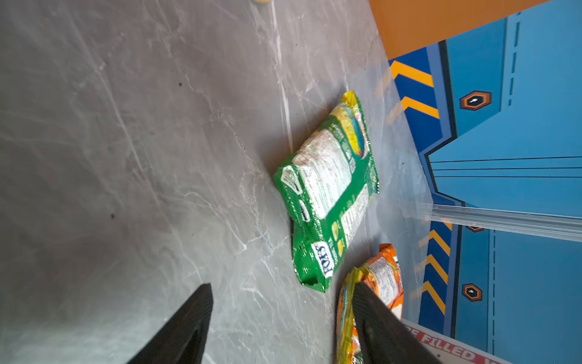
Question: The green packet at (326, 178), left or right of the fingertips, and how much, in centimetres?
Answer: 3.8 cm right

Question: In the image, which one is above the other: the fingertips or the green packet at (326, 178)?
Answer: The green packet at (326, 178)

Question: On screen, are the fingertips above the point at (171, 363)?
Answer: Yes

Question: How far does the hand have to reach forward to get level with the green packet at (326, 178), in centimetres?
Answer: Approximately 9.2 cm

